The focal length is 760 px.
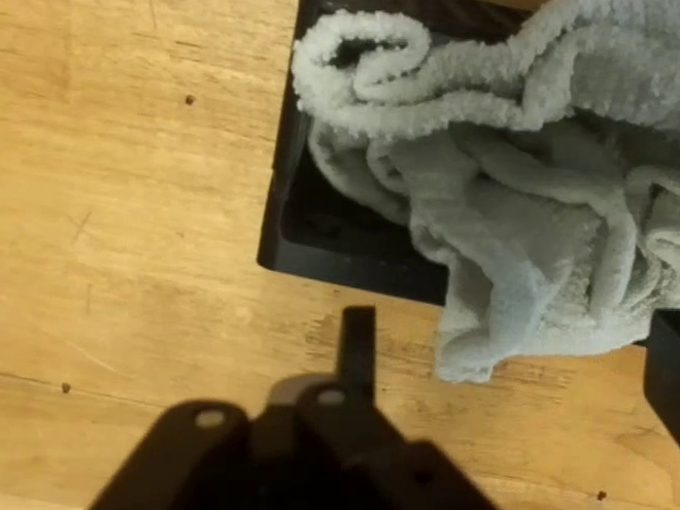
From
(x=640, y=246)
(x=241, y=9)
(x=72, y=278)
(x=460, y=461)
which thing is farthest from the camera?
(x=460, y=461)

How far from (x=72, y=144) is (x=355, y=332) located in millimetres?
245

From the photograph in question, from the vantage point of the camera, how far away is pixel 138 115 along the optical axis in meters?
0.342

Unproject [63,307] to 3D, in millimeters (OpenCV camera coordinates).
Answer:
(-137, 26, 385)

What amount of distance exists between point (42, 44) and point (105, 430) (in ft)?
0.660

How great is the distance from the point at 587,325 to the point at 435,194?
56 millimetres

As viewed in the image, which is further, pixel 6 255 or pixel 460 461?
pixel 460 461

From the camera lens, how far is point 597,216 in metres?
0.203

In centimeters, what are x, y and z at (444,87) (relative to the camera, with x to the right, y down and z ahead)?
(2.6, -4.2, 18.6)

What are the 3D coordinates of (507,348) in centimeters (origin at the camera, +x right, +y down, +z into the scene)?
(4.2, 2.4, 18.8)

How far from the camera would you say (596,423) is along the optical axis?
1.287 ft

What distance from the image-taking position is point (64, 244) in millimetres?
370

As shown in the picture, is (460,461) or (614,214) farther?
(460,461)

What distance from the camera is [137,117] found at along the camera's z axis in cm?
34.3

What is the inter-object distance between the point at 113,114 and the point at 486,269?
221 mm

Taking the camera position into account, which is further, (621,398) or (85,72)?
(621,398)

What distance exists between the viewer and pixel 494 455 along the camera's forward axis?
0.404 m

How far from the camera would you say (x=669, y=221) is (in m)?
0.204

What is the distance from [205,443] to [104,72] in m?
0.264

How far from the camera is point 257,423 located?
4.87 inches

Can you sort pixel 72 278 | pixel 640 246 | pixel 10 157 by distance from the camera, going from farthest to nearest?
pixel 72 278
pixel 10 157
pixel 640 246

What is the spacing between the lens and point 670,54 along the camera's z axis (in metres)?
0.166

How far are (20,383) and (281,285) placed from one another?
152 millimetres
